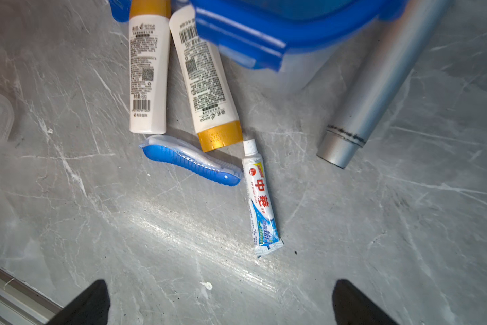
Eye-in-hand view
Please find the distance between the toothpaste tube located at x=266, y=239 and the gripper's fingertips. Use centimeters.

12.9 centimetres

From where the fingers are now, what move reaches the blue lid located at x=269, y=8? Give all three directions. Use centimeters.

1.5 centimetres right, 9.6 centimetres up, 2.3 centimetres forward

How far in the gripper's pointing direction does the bottle located at x=151, y=5 lie beyond the fingertips? Use centimeters.

18.5 centimetres

quick one: wrist camera frame, up or down for the fingers to point at the bottle located at x=151, y=5

up

